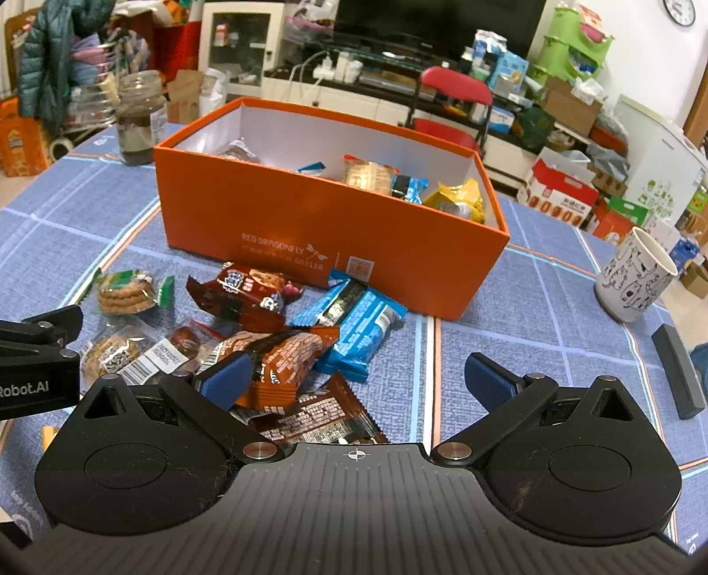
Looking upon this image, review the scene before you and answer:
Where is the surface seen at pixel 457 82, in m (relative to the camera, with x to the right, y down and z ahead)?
(0.377, -0.761, 1.100)

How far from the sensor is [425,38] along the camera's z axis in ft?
4.404

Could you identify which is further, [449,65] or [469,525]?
[449,65]

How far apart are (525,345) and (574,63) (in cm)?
184.4

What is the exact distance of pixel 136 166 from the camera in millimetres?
374

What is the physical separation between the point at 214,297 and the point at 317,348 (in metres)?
0.076

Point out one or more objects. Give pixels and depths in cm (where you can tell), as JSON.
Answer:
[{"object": "orange box", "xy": [336, 230], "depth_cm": 24.0}, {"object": "dark red packet", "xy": [248, 297], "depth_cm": 20.8}, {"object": "green-labelled cookie pack", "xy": [126, 292], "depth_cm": 19.6}, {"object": "clear oat cookie pack", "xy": [111, 358]}, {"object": "glass jar", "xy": [140, 117]}, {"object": "white patterned mug", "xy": [635, 277], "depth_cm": 31.1}]

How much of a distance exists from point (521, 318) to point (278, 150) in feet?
1.100

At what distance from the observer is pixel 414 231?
23.1 cm

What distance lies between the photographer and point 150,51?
1.062 metres

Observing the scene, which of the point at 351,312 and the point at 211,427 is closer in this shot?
the point at 211,427

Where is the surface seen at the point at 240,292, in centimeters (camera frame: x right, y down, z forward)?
(-8.0, 1.0, 20.9)

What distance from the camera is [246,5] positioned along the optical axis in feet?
3.785

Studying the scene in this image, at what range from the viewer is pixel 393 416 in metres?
0.216

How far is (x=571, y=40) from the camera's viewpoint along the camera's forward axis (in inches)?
44.94

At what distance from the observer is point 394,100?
1.318 m

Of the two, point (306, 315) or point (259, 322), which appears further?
point (306, 315)

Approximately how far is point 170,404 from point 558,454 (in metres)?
0.092
